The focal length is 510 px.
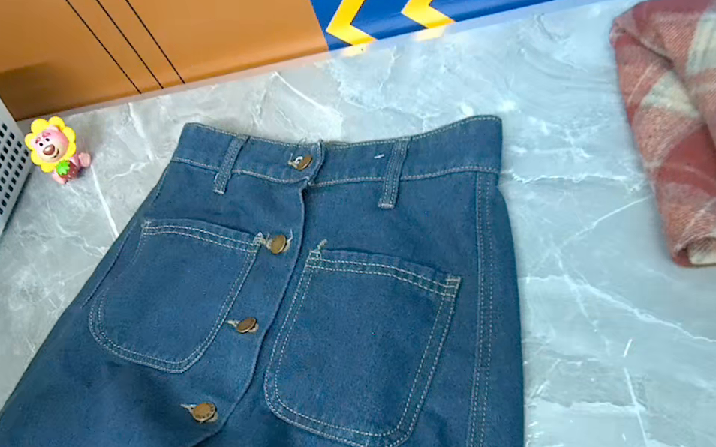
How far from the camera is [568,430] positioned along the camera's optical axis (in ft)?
0.97

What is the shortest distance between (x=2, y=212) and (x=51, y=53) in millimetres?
205

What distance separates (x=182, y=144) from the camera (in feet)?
1.66

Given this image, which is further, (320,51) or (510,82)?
(320,51)

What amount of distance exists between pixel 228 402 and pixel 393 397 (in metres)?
0.13

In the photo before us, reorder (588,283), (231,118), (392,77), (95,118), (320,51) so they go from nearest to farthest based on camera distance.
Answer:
(588,283) → (392,77) → (231,118) → (320,51) → (95,118)

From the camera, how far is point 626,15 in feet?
1.35

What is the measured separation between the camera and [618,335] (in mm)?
317

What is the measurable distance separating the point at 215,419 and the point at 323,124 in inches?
11.03

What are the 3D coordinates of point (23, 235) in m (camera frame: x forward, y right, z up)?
(0.569, -0.396, -0.014)

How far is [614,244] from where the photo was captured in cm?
35.0

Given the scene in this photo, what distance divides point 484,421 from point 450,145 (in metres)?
0.20

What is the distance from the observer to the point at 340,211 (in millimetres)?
431

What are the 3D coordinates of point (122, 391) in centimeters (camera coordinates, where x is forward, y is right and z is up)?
(37.7, -18.9, -12.6)

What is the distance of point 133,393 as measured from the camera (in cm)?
37.4

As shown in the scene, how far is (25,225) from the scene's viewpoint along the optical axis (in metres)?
0.58

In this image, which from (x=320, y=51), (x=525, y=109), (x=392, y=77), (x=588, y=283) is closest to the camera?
(x=588, y=283)

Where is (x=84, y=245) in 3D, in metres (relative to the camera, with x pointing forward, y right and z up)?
(0.525, -0.297, -0.023)

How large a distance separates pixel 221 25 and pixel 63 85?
0.891ft

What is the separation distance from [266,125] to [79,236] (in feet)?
0.77

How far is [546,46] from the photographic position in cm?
46.4

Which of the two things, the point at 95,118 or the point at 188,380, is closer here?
the point at 188,380

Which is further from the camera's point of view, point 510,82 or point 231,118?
point 231,118
